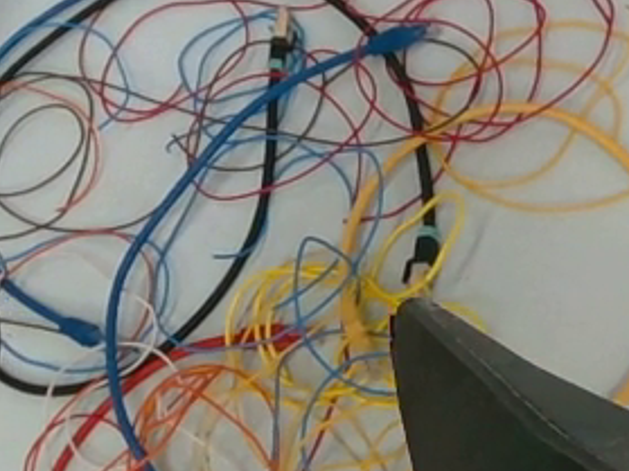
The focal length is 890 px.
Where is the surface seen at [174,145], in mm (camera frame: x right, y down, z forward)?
(-86, -55, 530)

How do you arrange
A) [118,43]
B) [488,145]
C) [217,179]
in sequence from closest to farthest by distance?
1. [488,145]
2. [217,179]
3. [118,43]

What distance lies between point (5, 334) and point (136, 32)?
0.21 meters

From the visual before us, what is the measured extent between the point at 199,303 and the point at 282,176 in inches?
3.38

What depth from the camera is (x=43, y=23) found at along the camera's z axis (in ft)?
1.93

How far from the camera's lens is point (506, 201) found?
0.47 metres

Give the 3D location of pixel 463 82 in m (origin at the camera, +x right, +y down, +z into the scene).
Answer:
(0.080, -0.085, 0.497)

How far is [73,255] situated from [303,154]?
0.494ft

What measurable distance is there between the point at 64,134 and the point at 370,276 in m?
0.23

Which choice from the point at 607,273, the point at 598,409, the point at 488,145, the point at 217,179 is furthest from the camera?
the point at 217,179

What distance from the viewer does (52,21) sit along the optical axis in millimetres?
590

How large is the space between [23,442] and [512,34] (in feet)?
1.17

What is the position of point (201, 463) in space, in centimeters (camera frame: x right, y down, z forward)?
(-5.9, 11.8, 45.5)

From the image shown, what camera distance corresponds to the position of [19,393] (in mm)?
496

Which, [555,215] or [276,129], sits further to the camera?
[276,129]

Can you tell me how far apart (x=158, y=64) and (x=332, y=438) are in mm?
261

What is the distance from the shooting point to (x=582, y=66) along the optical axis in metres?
0.48

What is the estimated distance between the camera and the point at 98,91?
1.837ft

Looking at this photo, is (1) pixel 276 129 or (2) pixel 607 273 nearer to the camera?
(2) pixel 607 273

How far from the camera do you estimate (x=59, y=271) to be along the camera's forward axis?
20.39 inches

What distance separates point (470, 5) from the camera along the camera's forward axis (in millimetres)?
514

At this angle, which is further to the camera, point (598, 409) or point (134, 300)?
point (134, 300)

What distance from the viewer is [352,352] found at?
454 millimetres
